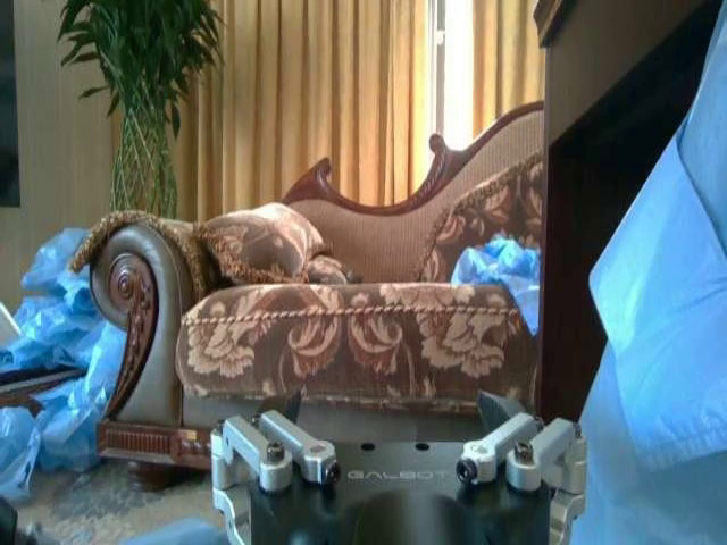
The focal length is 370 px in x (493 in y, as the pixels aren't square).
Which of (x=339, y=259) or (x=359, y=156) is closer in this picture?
(x=339, y=259)

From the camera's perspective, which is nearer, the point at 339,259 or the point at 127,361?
the point at 127,361

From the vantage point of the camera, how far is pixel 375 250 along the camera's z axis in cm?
179.3

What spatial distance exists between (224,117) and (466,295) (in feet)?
8.007

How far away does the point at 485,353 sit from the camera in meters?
0.846

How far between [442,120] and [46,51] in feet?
8.120

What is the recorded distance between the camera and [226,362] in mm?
941

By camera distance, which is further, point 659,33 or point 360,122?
point 360,122

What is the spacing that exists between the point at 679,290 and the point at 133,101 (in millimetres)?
2332

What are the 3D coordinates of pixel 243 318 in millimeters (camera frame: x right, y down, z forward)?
(-319, 77, 954)

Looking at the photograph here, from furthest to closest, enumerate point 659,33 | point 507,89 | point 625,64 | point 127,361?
point 507,89 > point 127,361 > point 625,64 > point 659,33

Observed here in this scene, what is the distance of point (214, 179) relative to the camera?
9.198 ft

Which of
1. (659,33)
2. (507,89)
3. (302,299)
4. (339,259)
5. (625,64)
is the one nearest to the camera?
(659,33)

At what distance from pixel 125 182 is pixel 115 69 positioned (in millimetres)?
426

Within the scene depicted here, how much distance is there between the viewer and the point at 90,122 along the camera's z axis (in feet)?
8.230

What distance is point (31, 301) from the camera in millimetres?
1396

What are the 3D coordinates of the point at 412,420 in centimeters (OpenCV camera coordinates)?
(11.8, 27.4, 95.2)

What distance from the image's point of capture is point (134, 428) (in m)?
1.064

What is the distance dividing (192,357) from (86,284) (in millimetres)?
790

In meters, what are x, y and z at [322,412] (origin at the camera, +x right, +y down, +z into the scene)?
(-0.121, 0.269, 0.992)

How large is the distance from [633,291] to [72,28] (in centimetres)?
243.5

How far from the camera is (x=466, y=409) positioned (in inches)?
33.35

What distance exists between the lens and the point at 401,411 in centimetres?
95.3
